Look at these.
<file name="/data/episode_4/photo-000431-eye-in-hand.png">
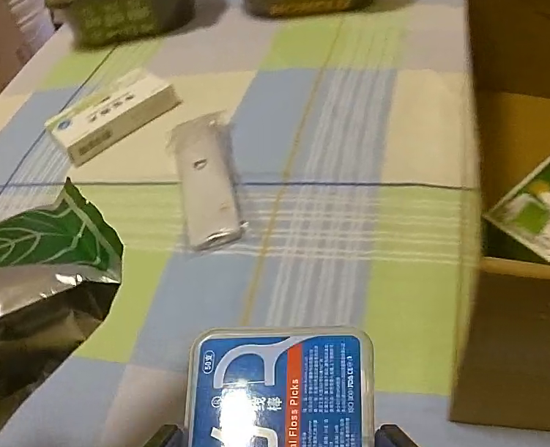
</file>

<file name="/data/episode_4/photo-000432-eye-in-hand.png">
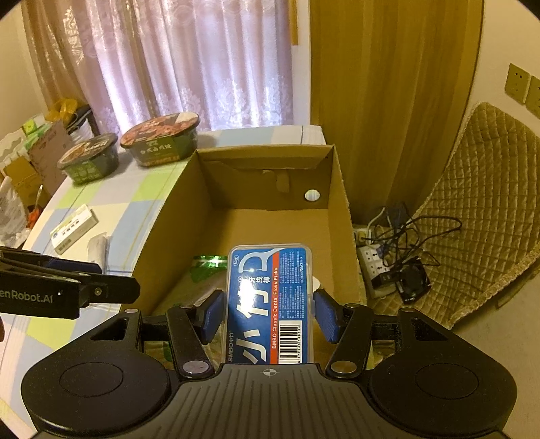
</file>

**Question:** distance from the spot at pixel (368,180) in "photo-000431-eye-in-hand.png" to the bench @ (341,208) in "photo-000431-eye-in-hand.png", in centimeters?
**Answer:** 3.8

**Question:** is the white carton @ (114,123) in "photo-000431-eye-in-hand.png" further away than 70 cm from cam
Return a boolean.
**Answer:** False

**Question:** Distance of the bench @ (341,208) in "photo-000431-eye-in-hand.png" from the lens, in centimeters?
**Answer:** 40.9

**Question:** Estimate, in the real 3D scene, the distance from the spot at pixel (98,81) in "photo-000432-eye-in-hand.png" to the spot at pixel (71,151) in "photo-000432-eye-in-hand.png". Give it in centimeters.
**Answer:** 111.7

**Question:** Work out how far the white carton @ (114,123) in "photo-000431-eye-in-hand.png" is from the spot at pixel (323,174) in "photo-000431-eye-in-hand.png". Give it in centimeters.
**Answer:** 21.6

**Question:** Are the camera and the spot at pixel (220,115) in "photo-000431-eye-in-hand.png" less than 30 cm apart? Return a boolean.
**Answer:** False

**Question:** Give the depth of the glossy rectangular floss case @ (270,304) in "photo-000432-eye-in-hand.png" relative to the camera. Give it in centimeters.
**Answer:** 13.2

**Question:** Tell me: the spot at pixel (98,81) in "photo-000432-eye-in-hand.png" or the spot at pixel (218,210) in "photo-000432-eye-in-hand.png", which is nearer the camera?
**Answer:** spot at pixel (218,210) in "photo-000432-eye-in-hand.png"

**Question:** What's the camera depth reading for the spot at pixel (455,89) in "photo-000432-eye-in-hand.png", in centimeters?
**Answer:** 50.1

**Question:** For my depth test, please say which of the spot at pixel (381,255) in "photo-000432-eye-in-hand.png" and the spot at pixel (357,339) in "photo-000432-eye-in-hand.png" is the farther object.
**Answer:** spot at pixel (381,255) in "photo-000432-eye-in-hand.png"

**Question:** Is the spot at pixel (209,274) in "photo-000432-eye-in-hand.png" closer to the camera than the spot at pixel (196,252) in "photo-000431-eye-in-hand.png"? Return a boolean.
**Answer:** True

